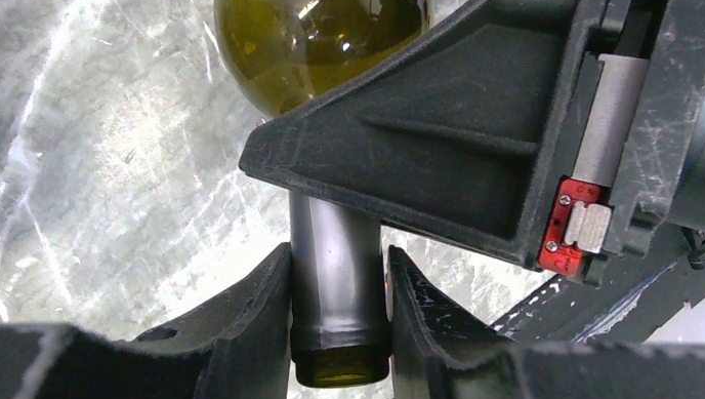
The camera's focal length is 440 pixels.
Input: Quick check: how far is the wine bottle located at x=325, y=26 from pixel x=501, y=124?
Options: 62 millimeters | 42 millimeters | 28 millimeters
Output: 62 millimeters
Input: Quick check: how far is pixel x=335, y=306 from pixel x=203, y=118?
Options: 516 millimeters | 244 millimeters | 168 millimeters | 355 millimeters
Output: 168 millimeters
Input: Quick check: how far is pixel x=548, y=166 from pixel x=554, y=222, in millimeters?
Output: 12 millimeters
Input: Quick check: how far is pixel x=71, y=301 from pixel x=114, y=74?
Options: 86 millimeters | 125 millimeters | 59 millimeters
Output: 125 millimeters
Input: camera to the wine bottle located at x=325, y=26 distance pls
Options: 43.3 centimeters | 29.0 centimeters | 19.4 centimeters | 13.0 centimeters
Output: 13.0 centimeters
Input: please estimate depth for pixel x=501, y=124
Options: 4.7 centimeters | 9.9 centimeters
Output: 9.9 centimeters
